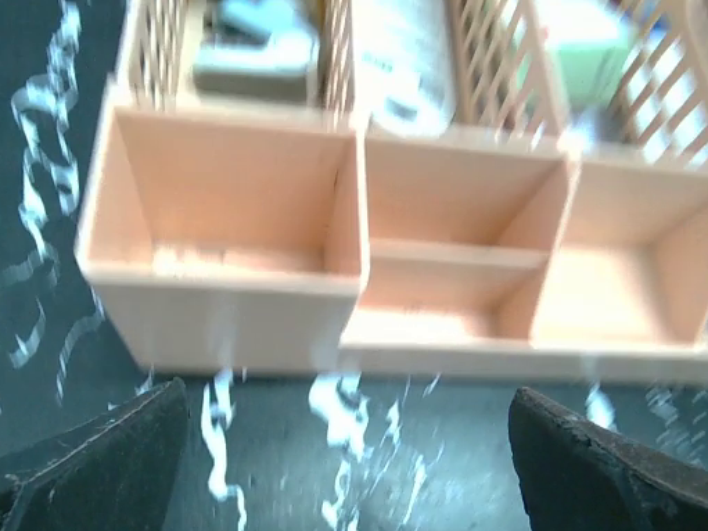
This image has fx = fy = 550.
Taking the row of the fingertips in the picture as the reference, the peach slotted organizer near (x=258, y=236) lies above it.
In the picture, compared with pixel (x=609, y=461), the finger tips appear higher.
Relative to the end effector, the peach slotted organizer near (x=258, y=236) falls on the left.
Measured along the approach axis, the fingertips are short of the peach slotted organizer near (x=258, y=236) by 11.1 centimetres.
